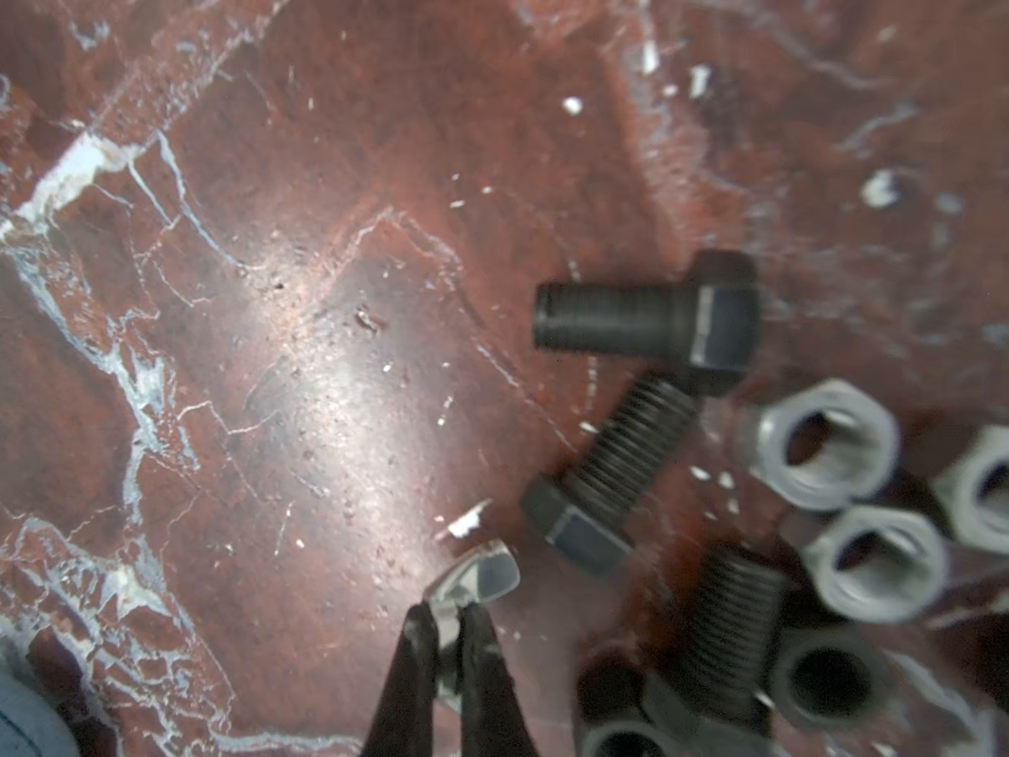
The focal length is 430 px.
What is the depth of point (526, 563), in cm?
11.5
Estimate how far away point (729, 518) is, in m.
0.104
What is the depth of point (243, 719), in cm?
13.9
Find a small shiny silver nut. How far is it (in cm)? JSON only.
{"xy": [850, 469], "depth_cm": 9.0}
